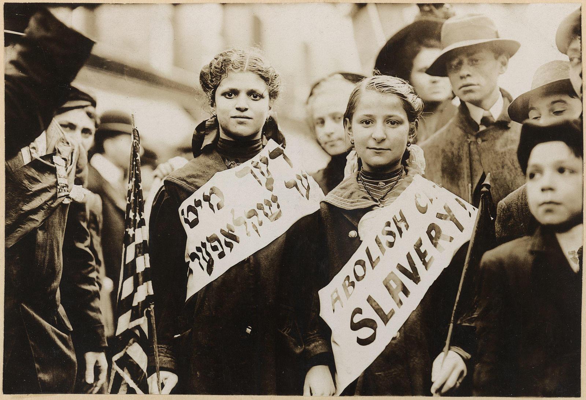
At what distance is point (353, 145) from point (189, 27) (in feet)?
4.88

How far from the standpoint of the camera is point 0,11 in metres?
3.64

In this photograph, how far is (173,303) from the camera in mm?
3422

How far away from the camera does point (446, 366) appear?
3.36 meters

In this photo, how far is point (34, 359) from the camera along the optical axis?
3.50 metres

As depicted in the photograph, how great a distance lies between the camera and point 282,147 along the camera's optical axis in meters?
3.54

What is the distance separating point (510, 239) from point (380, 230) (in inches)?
36.6

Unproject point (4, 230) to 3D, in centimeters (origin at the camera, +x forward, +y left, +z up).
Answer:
(358, 211, -22)

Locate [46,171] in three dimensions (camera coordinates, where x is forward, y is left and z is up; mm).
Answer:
(3596, 1810, 206)

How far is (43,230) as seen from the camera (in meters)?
3.56

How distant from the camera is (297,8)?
11.8ft

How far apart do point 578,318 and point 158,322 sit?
2967 mm

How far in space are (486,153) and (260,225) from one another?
170 cm

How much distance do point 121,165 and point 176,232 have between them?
65cm

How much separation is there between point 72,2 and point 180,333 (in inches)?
101

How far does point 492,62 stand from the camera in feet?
11.7

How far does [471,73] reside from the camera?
11.7 ft

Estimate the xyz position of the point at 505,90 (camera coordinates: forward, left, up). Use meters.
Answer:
(3.57, -1.55, 0.80)
